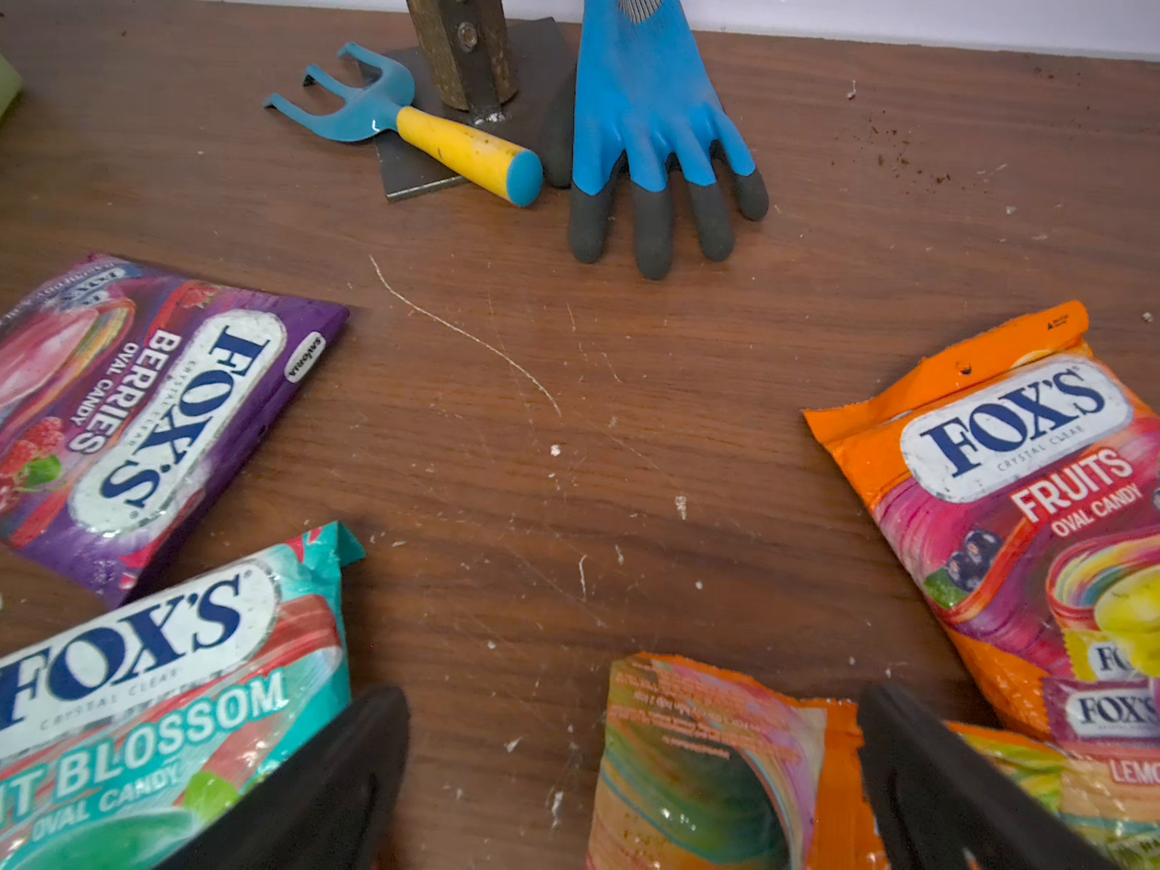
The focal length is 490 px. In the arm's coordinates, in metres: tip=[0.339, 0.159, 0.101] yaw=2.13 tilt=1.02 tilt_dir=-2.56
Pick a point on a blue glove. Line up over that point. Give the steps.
Blue glove: pixel (655, 125)
Spot straight below the gripper: (620, 733)
Offset right in the image ≈ 0.019 m
Offset up in the image ≈ 0.277 m
Image right, in the arm's axes = (cos(yaw), sin(yaw)) = (cos(2.13), sin(2.13)) = (-0.531, 0.848)
Image up, in the arm's axes = (-sin(yaw), cos(yaw)) = (-0.848, -0.531)
Move = offset right × image right + offset up × image up = 0.019 × (-0.531, 0.848) + 0.277 × (-0.848, -0.531) = (-0.245, -0.131) m
Target = tip + move = (0.339, 0.159) + (-0.245, -0.131) = (0.094, 0.028) m
Distance to move = √((-0.245)² + (-0.131)²) = 0.278 m
Lined up to begin with (within 0.02 m)? 0.278 ≥ 0.02, so no
